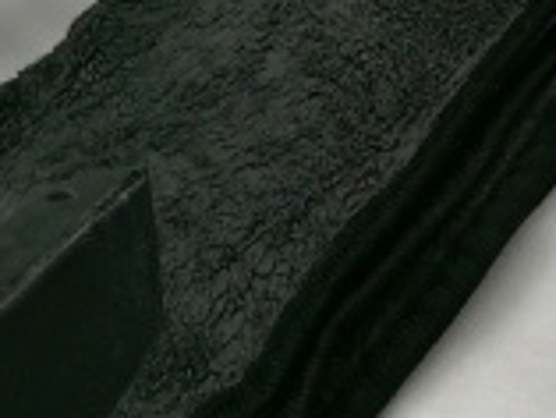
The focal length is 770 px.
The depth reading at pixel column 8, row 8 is 11.8 in.
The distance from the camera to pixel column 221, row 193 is 7.0 in.
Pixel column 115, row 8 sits 9.2 in from the camera.
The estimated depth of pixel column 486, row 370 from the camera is 5.8 in.
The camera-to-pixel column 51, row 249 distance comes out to 3.0 in.
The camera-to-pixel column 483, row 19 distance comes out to 6.6 in.
